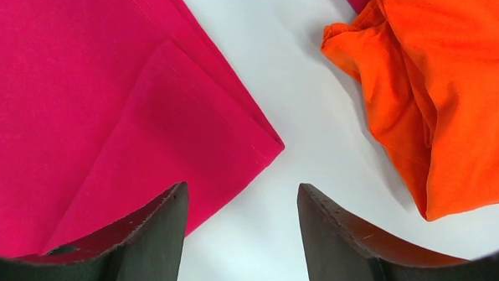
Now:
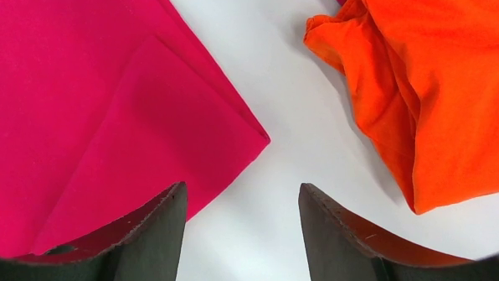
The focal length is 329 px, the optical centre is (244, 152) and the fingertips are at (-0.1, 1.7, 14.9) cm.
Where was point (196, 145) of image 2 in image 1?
[209, 150]
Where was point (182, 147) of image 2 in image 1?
[195, 152]
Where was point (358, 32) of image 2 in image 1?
[376, 41]
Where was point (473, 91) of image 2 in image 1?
[490, 103]
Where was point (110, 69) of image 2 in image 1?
[124, 72]
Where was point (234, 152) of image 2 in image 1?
[247, 157]
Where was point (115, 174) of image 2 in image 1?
[128, 178]
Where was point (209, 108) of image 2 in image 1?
[224, 113]
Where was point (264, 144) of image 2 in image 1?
[278, 150]
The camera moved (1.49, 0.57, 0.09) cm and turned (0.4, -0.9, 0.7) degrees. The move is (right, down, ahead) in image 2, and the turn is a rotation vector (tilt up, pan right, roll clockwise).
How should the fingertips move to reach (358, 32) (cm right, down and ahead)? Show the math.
Match in image 1: (376, 41)
Lens distortion: small
With the camera's turn undone = (376, 41) rotated by (-0.4, 0.9, -0.7) degrees = (380, 41)
Shift in x = 380 - 358 = 22 px
Pixels from centre = 380 - 244 = 136 px
Depth = (focal length * move right - pixels from centre * move ahead) / shift = (329 * 1.49 - 136 * 0.09) / 22 = (490.21 - 12.24) / 22 = 477.97 / 22 = 21.7 cm
Right of the camera = (x - centre x) * depth / focal length = (358 - 244) * 21.7 / 329 = 7.5 cm
Down from the camera = (y - centre y) * depth / focal length = (32 - 152) * 21.7 / 329 = -7.9 cm
Offset = (right, down, depth) - fingertips = (7.5, -7.9, 21.7) - (-0.1, 1.7, 14.9) = (7.6, -9.6, 6.8) cm
Is that point where the fingertips would close? no
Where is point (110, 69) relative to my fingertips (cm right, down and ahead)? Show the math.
Match in image 1: (124, 72)
Lens distortion: small
With the camera's turn undone = (124, 72) rotated by (-0.4, 0.9, -0.7) degrees = (129, 76)
Shift in x = 129 - 110 = 19 px
Pixels from centre = 129 - 244 = -115 px
Depth = (focal length * move right - pixels from centre * move ahead) / shift = (329 * 1.49 - (-115) * 0.09) / 19 = (490.21 - (-10.35)) / 19 = 500.56 / 19 = 26.3 cm
Right of the camera ~ -10.9 cm
Down from the camera ~ -6.7 cm
Offset = (right, down, depth) - fingertips = (-10.9, -6.7, 26.3) - (-0.1, 1.7, 14.9) = (-10.8, -8.4, 11.4) cm
Is that point where the fingertips would close? no
